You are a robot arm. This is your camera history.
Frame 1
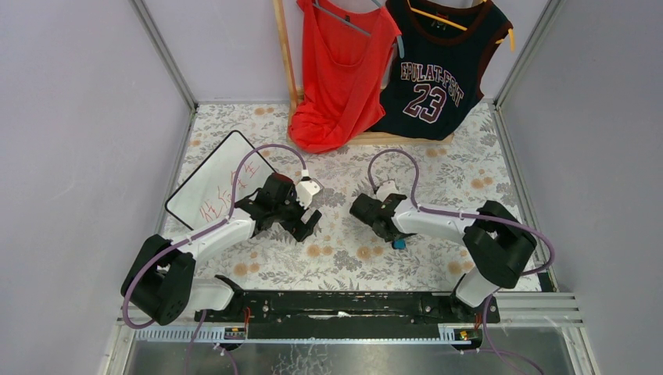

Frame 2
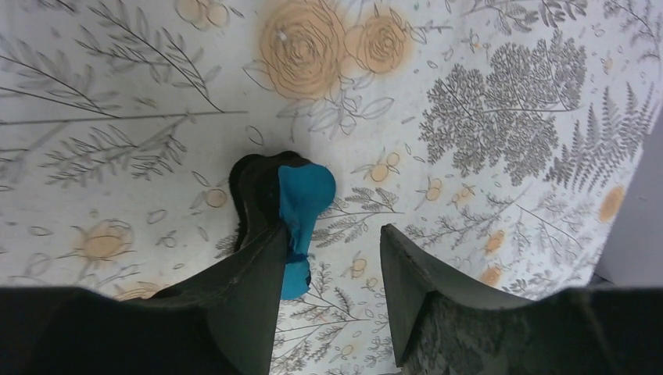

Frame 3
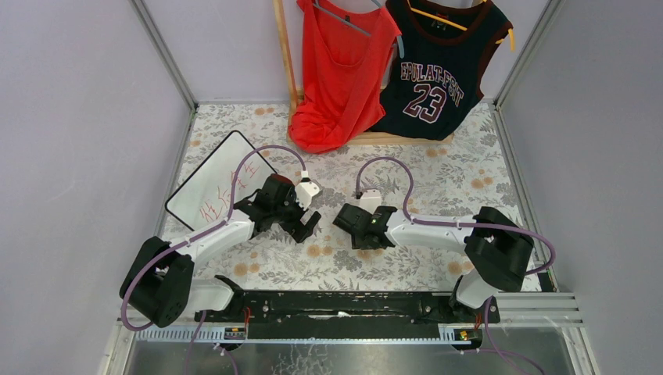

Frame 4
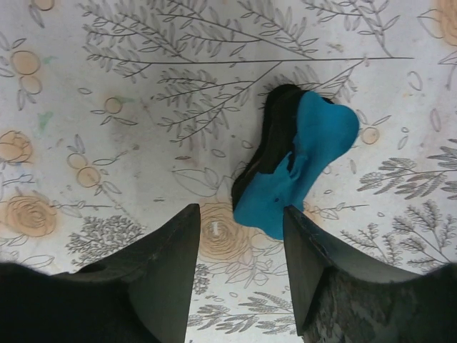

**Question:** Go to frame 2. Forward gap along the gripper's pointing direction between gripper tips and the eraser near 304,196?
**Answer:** 0.015 m

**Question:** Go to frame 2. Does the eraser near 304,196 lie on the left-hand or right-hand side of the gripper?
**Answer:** Left

